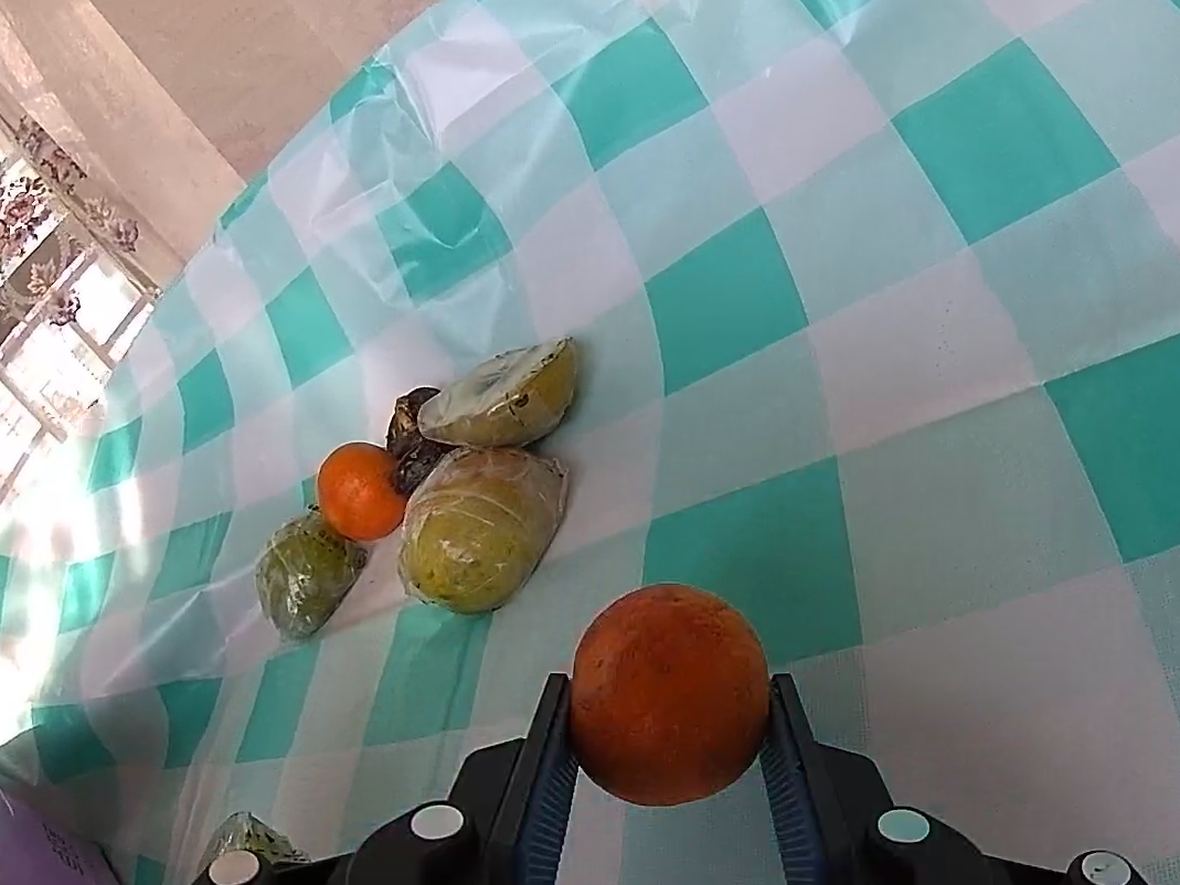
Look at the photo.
To end up at the teal-checked cloth at x=1028, y=212, does the orange at x=666, y=671 have to move farther from the camera or closer to it? farther
quick one: does the orange at x=666, y=671 move right or left to get to the teal-checked cloth at x=1028, y=212? right
In this photo, which way must the orange at x=666, y=671 travel vertically to reach the teal-checked cloth at x=1028, y=212: up or down? up
Quick check: is the orange at x=666, y=671 more than 0.01 m wide? yes
